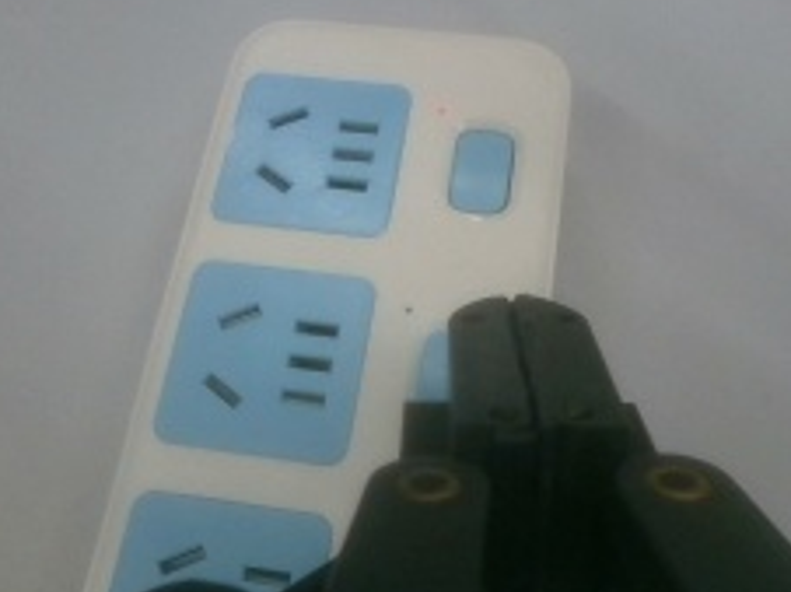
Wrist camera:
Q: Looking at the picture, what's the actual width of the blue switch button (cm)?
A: 1 cm
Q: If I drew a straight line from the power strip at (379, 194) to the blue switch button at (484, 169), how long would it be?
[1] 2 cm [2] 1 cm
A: 1
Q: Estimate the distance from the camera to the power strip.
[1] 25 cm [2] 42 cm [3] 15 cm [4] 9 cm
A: 3
